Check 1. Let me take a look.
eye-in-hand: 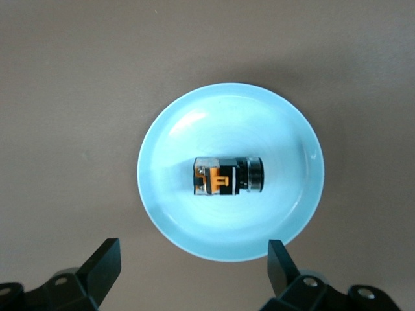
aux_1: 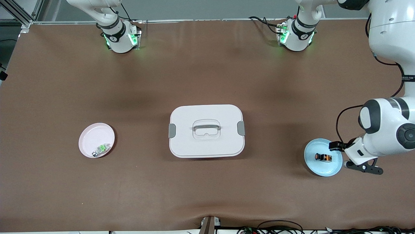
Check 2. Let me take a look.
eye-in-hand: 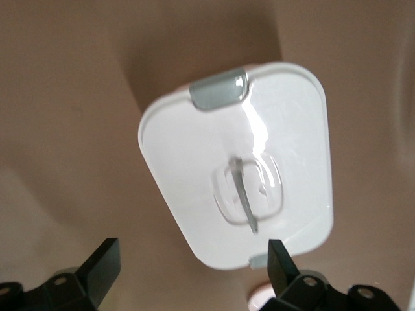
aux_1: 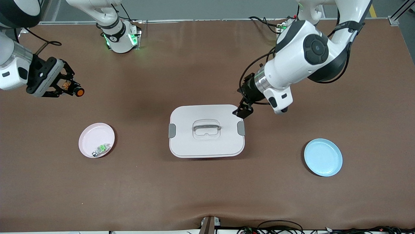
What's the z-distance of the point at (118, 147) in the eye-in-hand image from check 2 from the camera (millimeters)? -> 488mm
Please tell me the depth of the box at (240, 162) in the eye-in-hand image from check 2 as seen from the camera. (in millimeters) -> 334mm
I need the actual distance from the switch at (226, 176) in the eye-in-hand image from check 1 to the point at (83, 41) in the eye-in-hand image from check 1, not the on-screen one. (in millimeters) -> 195mm
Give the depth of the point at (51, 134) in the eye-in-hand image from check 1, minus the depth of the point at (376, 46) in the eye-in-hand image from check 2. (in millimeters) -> -140mm
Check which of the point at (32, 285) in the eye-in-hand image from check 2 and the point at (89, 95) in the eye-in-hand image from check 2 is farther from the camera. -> the point at (32, 285) in the eye-in-hand image from check 2
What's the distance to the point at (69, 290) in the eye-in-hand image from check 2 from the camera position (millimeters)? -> 97mm
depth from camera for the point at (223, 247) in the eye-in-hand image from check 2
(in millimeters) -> 421mm
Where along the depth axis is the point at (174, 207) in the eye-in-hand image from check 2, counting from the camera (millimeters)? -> 373mm
